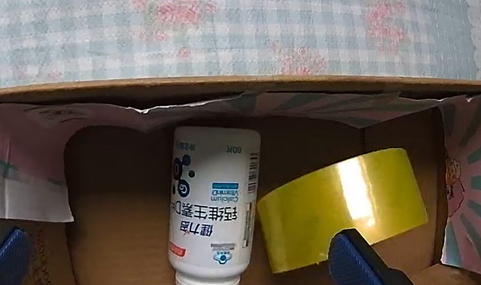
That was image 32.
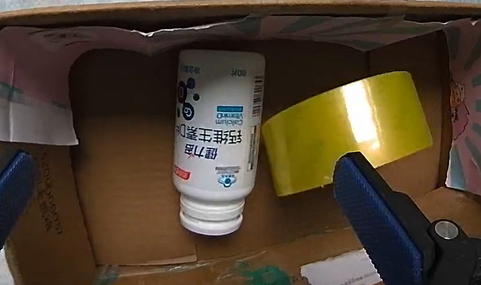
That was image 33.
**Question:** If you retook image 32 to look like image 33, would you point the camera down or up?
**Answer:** down

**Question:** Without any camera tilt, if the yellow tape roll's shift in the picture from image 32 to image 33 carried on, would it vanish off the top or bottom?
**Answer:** top

